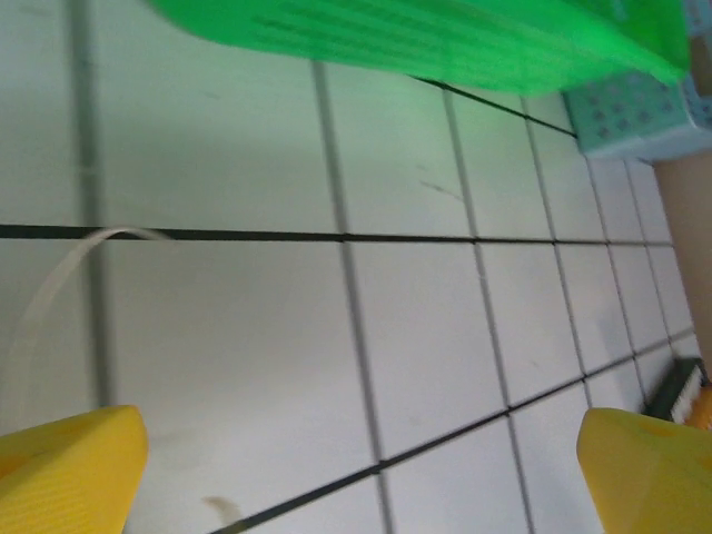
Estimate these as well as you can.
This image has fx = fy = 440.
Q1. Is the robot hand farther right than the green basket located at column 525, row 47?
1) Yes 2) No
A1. 2

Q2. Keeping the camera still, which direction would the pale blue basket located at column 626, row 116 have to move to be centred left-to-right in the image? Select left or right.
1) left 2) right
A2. 1

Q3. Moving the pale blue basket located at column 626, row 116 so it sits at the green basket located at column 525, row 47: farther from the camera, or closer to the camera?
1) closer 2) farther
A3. 1

